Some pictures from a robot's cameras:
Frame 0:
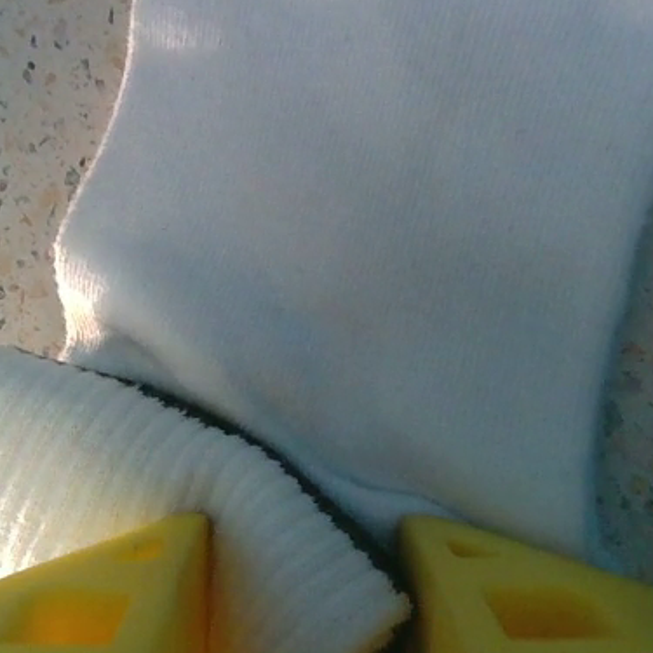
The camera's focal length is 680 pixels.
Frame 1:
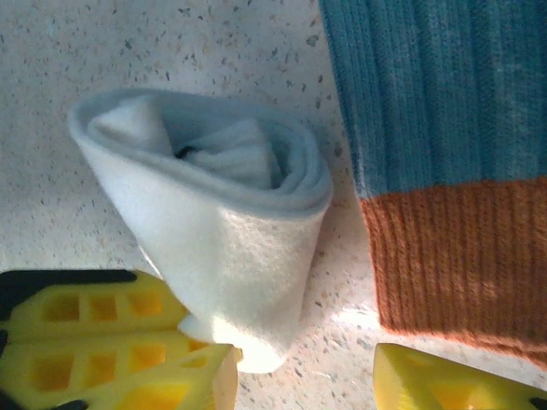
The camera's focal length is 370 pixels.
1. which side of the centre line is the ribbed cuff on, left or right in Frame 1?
Right.
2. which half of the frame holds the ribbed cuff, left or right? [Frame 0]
Left.
